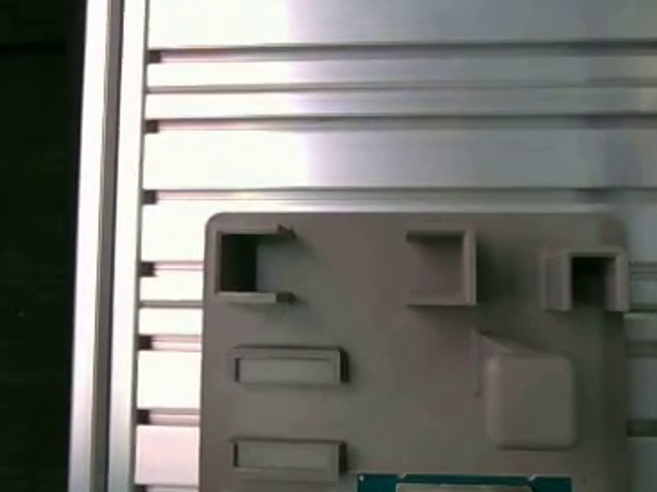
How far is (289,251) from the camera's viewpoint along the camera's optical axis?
37.5cm

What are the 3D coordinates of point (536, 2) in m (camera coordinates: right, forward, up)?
(0.110, 0.368, 0.129)

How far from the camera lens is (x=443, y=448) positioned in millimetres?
359

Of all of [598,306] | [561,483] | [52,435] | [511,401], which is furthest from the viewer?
[52,435]

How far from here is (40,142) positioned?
1277 millimetres

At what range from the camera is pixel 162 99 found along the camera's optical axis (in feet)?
1.291

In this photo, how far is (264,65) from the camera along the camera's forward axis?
0.387 meters

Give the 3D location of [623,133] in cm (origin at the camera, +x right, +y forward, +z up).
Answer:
(15.3, 36.0, 5.8)

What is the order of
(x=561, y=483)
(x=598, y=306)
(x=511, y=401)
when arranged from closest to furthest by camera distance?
(x=561, y=483) < (x=511, y=401) < (x=598, y=306)

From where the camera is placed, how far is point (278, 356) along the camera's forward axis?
0.365 metres

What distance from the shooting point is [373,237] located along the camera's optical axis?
14.56 inches

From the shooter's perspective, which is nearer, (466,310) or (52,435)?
(466,310)

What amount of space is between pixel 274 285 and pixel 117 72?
0.496ft

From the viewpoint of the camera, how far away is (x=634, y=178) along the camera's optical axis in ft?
1.176

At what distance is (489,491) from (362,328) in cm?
20.9

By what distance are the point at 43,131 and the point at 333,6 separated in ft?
3.390

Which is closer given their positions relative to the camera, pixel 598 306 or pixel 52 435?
pixel 598 306

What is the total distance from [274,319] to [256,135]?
0.328 feet

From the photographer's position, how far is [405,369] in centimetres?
36.2

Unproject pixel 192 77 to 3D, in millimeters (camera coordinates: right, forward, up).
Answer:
(-75, 392, 93)

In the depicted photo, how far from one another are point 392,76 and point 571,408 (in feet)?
0.704

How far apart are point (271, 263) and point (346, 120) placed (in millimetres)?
86

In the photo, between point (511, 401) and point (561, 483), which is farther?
point (511, 401)
